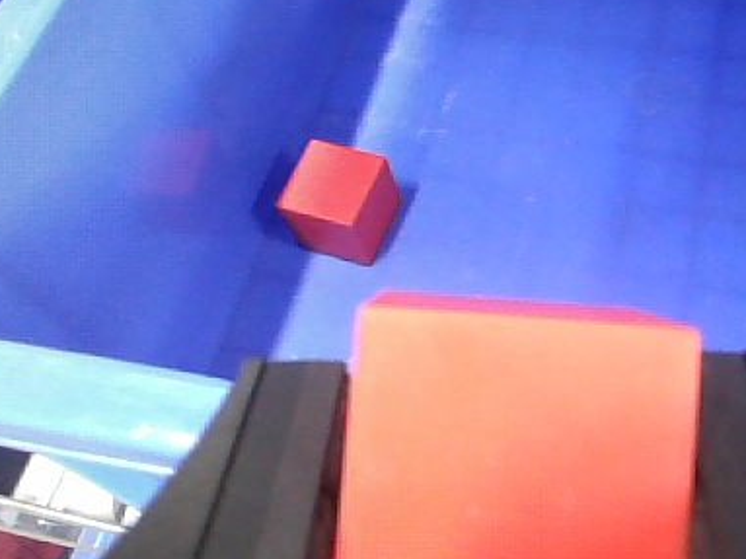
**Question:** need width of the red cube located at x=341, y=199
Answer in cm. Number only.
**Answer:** 4.7

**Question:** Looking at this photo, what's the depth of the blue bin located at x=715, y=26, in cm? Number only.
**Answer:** 48.1

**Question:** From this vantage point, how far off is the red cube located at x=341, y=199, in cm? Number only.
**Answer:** 39.6

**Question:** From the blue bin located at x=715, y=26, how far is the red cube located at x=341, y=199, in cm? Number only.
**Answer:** 21.0

